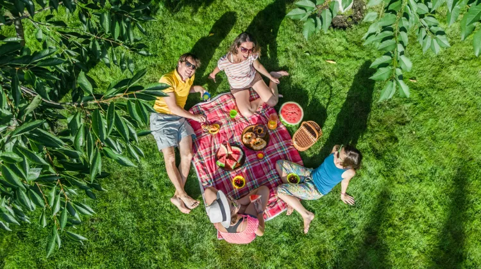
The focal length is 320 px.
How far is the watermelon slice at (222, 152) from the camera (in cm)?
553.1
